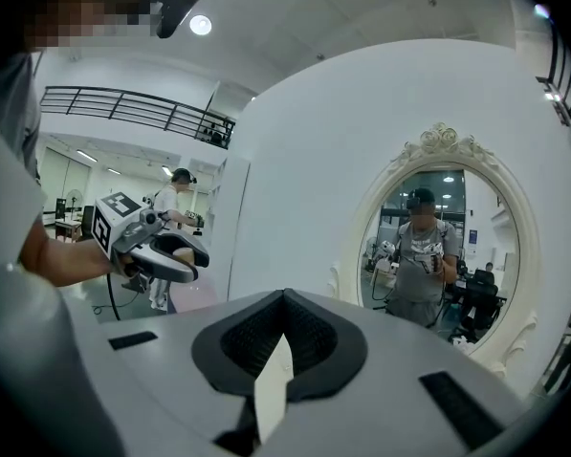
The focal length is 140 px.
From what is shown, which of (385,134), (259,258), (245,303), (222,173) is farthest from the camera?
(222,173)

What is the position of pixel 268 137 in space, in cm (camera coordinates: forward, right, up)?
(117.0, -15.7, 82.7)

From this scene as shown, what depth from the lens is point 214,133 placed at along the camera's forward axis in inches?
123.38

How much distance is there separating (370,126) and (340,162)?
17.6 cm

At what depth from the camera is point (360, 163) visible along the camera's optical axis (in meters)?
0.442

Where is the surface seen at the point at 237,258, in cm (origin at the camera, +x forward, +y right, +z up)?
(133.4, -45.6, -28.9)

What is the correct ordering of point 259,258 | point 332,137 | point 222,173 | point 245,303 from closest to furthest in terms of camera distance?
1. point 245,303
2. point 332,137
3. point 259,258
4. point 222,173

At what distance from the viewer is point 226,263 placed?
144.0cm

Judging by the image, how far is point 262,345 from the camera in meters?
0.080

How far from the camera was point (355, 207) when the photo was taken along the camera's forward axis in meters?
0.444

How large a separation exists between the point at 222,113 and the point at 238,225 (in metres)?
4.361

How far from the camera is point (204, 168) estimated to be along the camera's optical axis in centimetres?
323.3

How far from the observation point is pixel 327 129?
587mm

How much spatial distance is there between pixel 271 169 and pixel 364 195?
0.774 metres

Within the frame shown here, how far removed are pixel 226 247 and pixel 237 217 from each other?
12.86 inches

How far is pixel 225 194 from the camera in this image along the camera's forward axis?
1351mm

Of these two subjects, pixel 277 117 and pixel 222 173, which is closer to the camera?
pixel 277 117

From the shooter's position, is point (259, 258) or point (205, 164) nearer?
point (259, 258)

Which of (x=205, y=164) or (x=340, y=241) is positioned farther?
(x=205, y=164)

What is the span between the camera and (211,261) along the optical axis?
135.5 cm

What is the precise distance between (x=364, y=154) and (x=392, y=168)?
131 mm

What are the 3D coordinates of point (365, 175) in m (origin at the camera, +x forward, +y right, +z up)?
(0.420, 0.263, 0.172)

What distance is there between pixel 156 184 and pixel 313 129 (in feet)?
19.903
